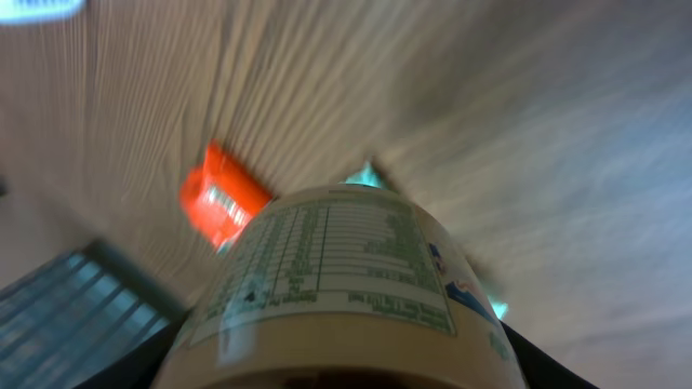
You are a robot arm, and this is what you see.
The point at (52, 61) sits 31.2 centimetres from the camera.
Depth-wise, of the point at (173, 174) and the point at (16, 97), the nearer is the point at (173, 174).
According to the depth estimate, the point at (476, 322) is 6.7 centimetres from the camera.
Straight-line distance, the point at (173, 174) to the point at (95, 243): 38.2 centimetres.
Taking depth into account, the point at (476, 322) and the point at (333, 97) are 16.0 centimetres apart.
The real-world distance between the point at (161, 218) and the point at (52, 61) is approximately 18.7 centimetres.
